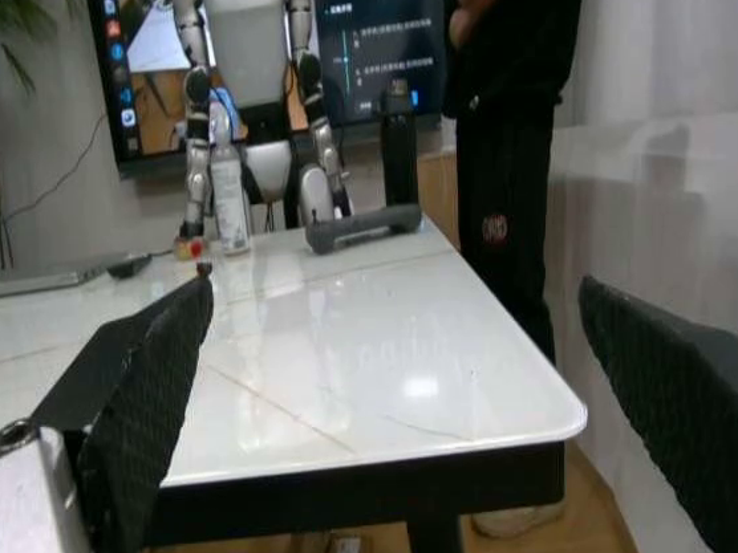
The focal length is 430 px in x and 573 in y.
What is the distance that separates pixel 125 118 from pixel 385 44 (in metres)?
1.533

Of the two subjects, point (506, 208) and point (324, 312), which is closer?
point (324, 312)

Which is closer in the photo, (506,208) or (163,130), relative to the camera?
(506,208)

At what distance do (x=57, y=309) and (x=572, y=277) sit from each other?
1.426 meters

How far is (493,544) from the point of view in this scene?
1.266m

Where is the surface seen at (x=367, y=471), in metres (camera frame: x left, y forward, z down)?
(0.001, 0.268, 0.091)

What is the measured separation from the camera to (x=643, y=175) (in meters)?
1.108

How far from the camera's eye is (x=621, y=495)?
1231mm

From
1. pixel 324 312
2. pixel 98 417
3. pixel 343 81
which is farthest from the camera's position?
pixel 343 81

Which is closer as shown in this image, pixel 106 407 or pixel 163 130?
pixel 106 407

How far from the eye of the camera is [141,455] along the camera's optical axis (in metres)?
0.081

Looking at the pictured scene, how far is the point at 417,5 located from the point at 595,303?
2.552 metres

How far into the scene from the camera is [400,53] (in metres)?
2.435

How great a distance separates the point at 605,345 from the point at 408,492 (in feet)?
0.628

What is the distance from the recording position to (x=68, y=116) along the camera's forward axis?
2480 mm

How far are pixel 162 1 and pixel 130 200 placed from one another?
2.959ft

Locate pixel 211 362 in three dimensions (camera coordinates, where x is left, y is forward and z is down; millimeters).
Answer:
(151, 405, 62)

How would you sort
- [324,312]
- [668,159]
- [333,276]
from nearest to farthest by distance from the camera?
1. [324,312]
2. [333,276]
3. [668,159]

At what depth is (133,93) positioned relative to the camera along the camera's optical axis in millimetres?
2400

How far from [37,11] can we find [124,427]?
3106 mm

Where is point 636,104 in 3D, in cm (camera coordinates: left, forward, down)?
(-67.9, 111.2, -32.9)

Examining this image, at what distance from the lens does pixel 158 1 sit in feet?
7.609

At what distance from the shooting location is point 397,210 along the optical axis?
0.792m
